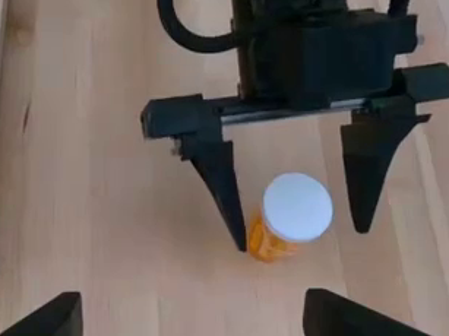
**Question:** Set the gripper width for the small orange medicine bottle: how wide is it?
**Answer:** 4.1 cm

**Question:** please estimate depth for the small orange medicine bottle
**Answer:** 29.5 cm

